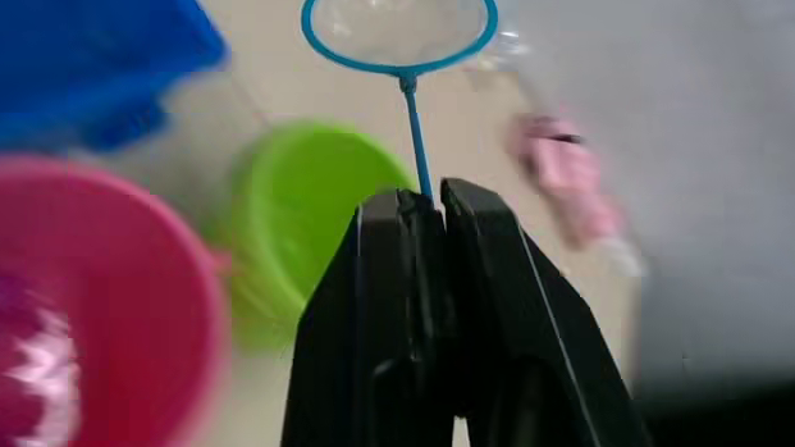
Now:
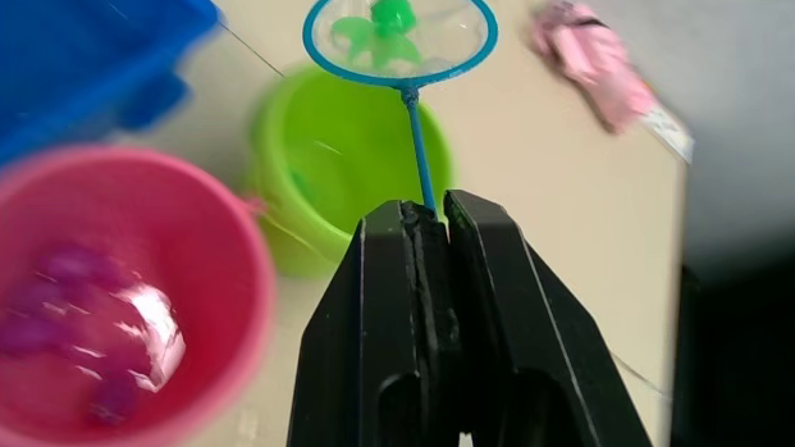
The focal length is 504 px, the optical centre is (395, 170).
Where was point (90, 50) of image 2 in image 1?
[75, 63]
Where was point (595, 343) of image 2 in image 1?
on the gripper
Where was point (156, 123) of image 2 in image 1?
[125, 151]
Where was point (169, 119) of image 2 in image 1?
[140, 149]
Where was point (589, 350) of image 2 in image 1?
on the gripper
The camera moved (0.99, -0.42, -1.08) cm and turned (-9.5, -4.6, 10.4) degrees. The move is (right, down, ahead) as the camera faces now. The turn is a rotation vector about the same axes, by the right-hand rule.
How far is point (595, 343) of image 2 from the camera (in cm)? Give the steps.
Same point in image 1: it moves with the camera, so can't triangulate
Depth by eye ≈ 6.1 cm
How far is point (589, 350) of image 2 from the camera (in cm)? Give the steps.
Same point in image 1: it moves with the camera, so can't triangulate
Depth by eye ≈ 6.0 cm
